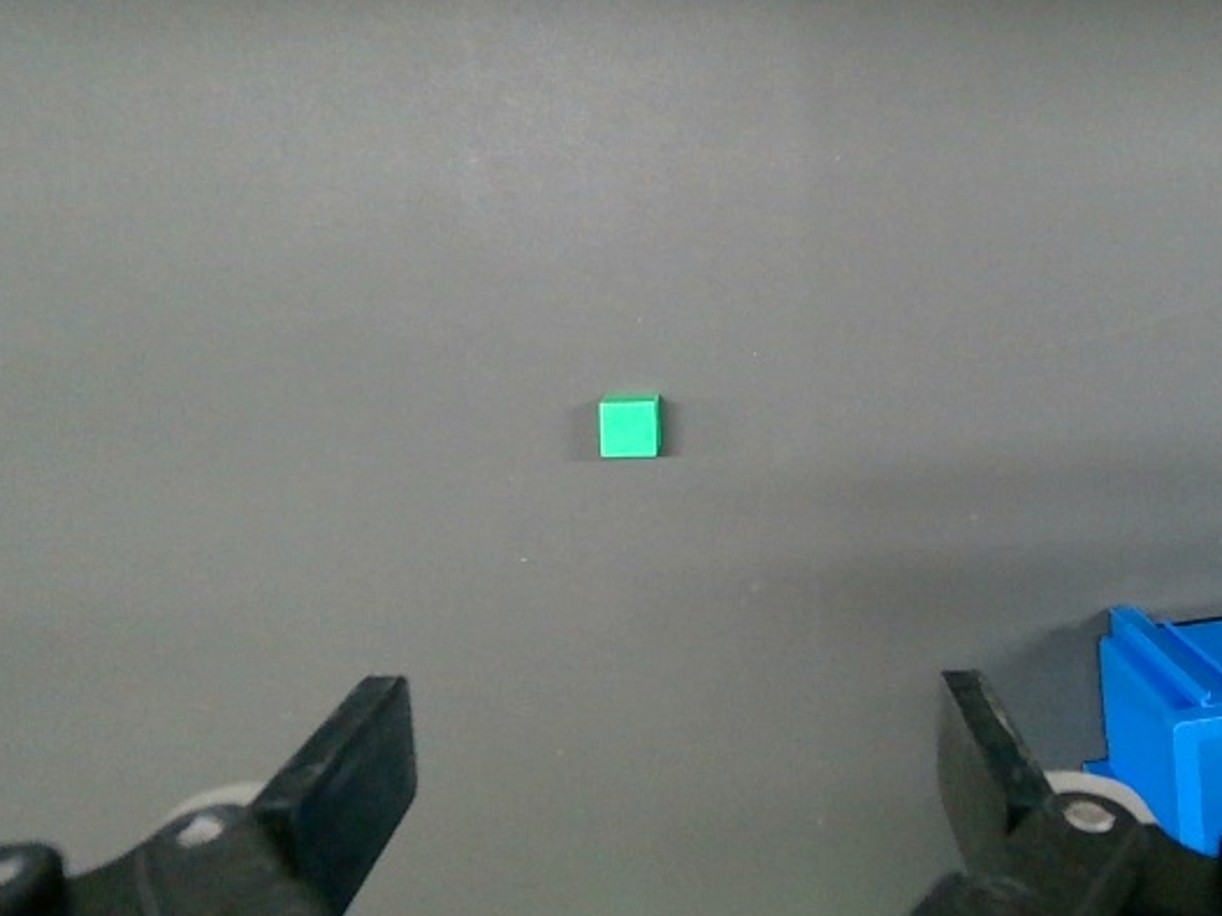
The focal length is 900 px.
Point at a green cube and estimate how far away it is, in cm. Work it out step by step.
Position in the image: (627, 413)
Opposite edges: (629, 395), (629, 458)
Apparent span = 458 - 395 = 63 px
Actual span ~ 4.0 cm
Distance = focal length * actual span / apparent span = 900 * 4.0 / 63 = 57.1 cm
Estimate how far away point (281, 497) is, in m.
0.609
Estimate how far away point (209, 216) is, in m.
0.578
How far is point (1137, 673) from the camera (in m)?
0.555
